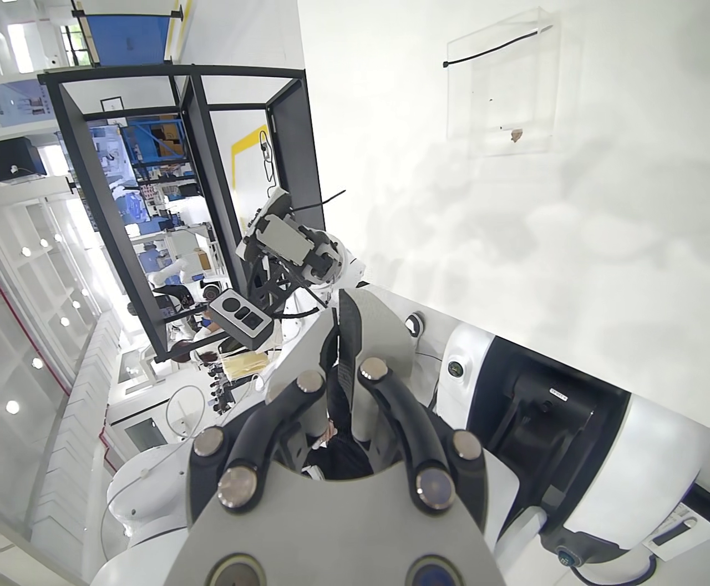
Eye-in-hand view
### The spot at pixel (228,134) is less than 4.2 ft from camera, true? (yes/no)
No.

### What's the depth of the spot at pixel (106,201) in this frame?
2.3 ft.

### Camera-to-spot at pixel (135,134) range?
10.2 ft.

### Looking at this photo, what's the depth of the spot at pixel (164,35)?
9.1 ft.

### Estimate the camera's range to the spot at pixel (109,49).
8.7 ft.

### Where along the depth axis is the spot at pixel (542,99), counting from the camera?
0.8 ft.

